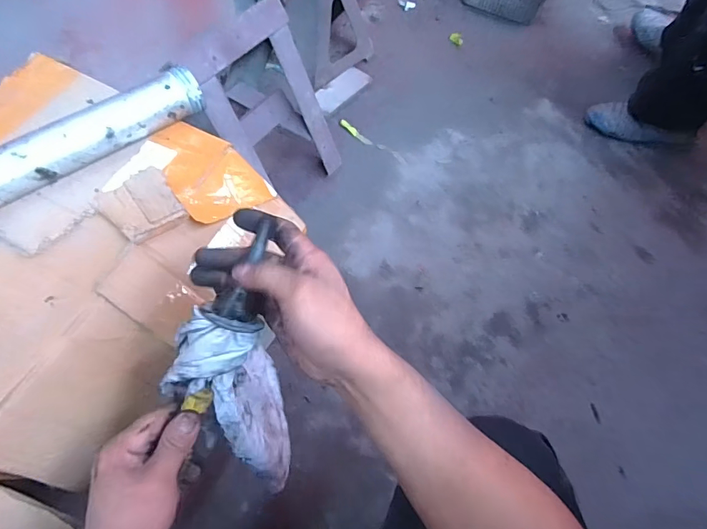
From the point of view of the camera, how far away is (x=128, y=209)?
0.470m

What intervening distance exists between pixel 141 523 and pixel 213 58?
2.085 feet

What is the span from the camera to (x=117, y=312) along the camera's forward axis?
443mm

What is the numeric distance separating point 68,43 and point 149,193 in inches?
16.40

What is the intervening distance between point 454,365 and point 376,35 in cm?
97.2

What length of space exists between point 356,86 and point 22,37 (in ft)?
2.293

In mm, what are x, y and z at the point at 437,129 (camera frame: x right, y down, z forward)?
(209, -336, 1057)

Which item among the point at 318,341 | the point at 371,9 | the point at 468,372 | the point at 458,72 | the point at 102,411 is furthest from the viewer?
the point at 371,9

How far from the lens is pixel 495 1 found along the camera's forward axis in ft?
4.165

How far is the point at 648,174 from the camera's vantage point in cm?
102.3

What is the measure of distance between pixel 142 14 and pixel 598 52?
1.229m

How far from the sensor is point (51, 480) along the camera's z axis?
0.410 meters

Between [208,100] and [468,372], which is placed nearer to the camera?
[208,100]

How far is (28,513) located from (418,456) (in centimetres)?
35.9

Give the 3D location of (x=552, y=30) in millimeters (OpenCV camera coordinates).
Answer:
(625, -737, 1338)

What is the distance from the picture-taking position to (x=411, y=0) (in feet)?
4.295

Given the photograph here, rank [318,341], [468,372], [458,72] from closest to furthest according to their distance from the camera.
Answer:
[318,341]
[468,372]
[458,72]

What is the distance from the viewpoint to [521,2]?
125.7cm

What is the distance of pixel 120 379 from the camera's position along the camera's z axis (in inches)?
17.65

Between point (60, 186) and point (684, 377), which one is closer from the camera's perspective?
point (60, 186)

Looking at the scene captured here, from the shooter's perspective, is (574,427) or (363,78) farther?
(363,78)

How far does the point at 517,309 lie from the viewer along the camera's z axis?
84.6cm

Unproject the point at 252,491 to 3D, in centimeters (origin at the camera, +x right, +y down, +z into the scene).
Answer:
(-15.8, 35.7, 66.8)
